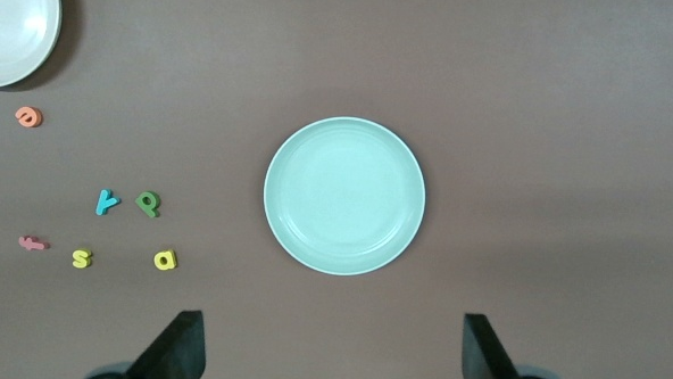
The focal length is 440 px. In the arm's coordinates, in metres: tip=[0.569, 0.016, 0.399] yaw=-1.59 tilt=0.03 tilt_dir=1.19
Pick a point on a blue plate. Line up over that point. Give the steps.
Blue plate: at (345, 183)
Where the gripper would land: (363, 177)
Gap right in the picture ~ -0.024 m
Gap up in the picture ~ -0.007 m
Picture right, in the arm's axes = (cos(yaw), sin(yaw)) = (cos(-1.59), sin(-1.59)) = (-0.019, -1.000)
Picture up, in the arm's axes = (-sin(yaw), cos(yaw)) = (1.000, -0.019)
Move = gap right * picture right + gap up * picture up = -0.024 * (-0.019, -1.000) + (-0.007) * (1.000, -0.019) = (-0.007, 0.024) m
Goal = tip + move = (0.569, 0.016) + (-0.007, 0.024) = (0.562, 0.040) m
Length of the move = sqrt((-0.007)**2 + 0.024**2) = 0.025 m
Lined up before the move (within 0.02 m)? 0.025 >= 0.02, so no
